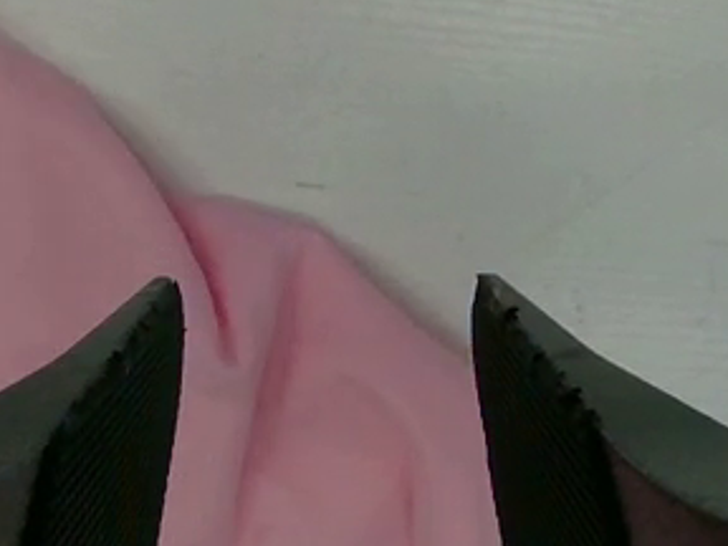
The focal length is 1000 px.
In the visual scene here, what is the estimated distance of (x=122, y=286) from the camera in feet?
1.107

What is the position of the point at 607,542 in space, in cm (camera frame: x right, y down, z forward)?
(1.9, 2.1, 8.2)

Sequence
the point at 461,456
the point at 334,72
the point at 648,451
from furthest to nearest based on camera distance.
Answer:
the point at 461,456 → the point at 334,72 → the point at 648,451

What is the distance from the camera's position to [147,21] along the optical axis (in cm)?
31.8

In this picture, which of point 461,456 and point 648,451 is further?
point 461,456

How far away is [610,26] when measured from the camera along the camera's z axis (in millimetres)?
307

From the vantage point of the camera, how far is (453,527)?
13.73 inches

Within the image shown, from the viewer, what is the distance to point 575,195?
0.320 meters

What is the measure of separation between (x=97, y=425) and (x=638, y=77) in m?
0.253

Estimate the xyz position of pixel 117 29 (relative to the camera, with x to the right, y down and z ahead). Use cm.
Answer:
(-8.1, -8.0, 31.9)

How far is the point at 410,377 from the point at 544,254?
61 mm

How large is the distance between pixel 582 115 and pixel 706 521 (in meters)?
0.261

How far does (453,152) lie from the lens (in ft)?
1.050

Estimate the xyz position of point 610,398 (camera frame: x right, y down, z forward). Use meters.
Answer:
(0.024, 0.012, 0.101)

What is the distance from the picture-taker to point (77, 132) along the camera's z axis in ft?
1.074

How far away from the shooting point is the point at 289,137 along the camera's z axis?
0.323 meters

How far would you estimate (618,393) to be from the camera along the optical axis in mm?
103

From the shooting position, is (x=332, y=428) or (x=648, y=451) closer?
(x=648, y=451)

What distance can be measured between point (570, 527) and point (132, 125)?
26.1 cm

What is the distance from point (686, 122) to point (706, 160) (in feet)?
0.045

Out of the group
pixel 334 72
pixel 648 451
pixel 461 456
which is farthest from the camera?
pixel 461 456

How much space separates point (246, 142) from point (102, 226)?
0.057 m

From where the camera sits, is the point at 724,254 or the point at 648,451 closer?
the point at 648,451
